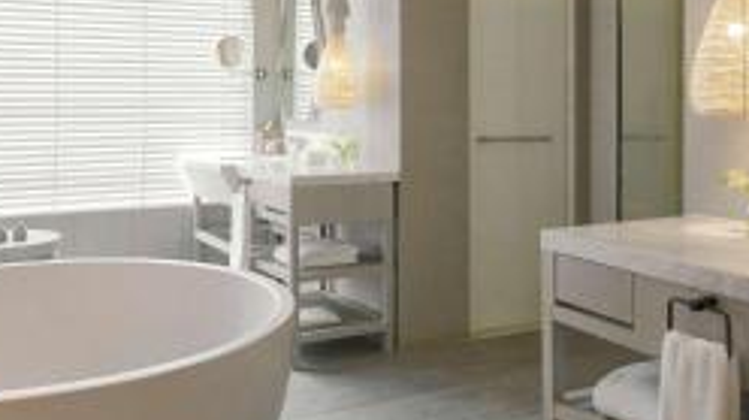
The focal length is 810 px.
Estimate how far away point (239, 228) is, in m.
3.842
